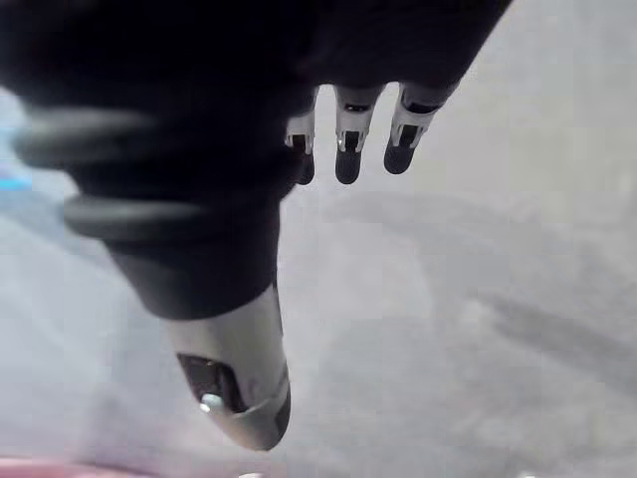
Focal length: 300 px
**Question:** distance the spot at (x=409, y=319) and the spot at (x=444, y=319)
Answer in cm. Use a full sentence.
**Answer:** Measured point to point, the spot at (x=409, y=319) and the spot at (x=444, y=319) are 3.8 centimetres apart.

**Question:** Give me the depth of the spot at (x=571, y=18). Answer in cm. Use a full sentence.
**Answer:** Looking through the camera, the spot at (x=571, y=18) is about 27.2 centimetres away.

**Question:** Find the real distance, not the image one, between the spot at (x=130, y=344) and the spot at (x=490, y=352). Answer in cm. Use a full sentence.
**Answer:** Measured point to point, the spot at (x=130, y=344) and the spot at (x=490, y=352) are 34.5 centimetres apart.

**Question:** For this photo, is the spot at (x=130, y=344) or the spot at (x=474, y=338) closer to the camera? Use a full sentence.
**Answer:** When the spot at (x=130, y=344) and the spot at (x=474, y=338) are compared by distance to the camera, the closer is the spot at (x=130, y=344).

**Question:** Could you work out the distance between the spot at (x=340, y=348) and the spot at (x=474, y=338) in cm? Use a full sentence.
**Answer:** Taking depth into account, the spot at (x=340, y=348) and the spot at (x=474, y=338) are 14.5 centimetres apart.

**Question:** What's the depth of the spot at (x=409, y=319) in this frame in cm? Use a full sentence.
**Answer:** From the viewpoint of this photo, the spot at (x=409, y=319) is 29.1 centimetres away.

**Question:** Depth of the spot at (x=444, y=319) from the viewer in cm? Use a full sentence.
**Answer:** The range from the camera to the spot at (x=444, y=319) is 29.9 centimetres.

